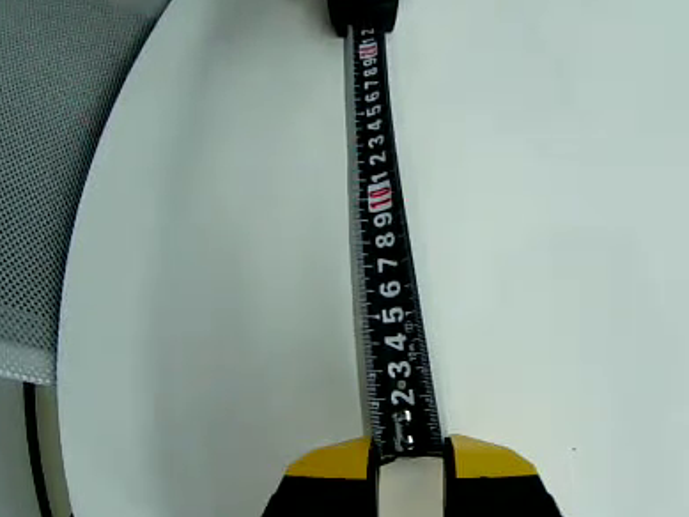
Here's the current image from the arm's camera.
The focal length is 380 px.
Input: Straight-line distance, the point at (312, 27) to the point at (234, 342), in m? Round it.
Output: The Euclidean distance from the point at (312, 27) to the point at (234, 342) measures 0.20 m.
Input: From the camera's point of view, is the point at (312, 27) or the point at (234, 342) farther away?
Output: Between the point at (234, 342) and the point at (312, 27), the greater distance from the camera belongs to the point at (312, 27).
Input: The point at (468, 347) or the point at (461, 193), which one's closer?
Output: Of the point at (461, 193) and the point at (468, 347), the camera is closer to the point at (468, 347).
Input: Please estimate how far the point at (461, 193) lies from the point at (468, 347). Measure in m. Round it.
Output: The point at (468, 347) lies at a distance from the point at (461, 193) of about 0.07 m.
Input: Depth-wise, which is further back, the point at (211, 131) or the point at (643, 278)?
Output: Of the point at (211, 131) and the point at (643, 278), the more remote from the camera is the point at (211, 131).
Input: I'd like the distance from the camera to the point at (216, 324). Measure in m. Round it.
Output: The point at (216, 324) lies at roughly 0.15 m from the camera.
